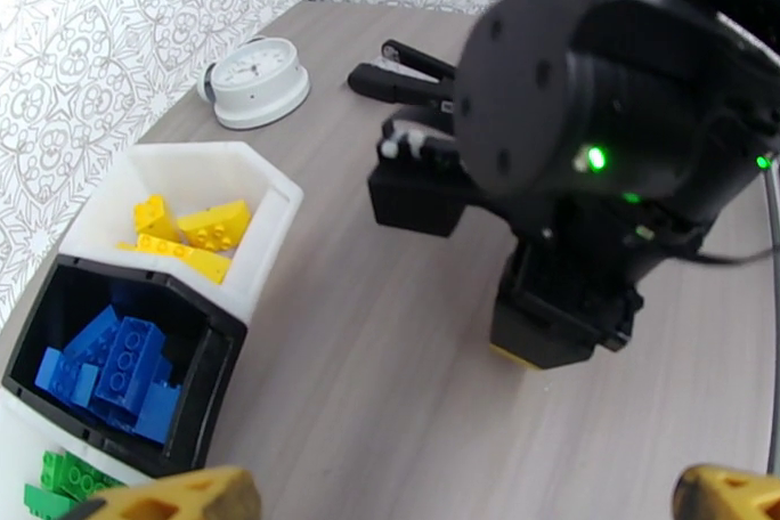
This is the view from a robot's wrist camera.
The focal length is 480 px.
**Question:** To slide the yellow brick at column 151, row 216 toward the centre of the photo, which side of it should you push on, left or right?
**Answer:** Left

**Question:** On which side should I place a label so it sits over the yellow brick at column 151, row 216, left or right?
**Answer:** Left

**Question:** If the image were mistakenly rotated a full 360 degrees, which side of centre would the blue brick at column 128, row 370 land on, right or left?
**Answer:** Left

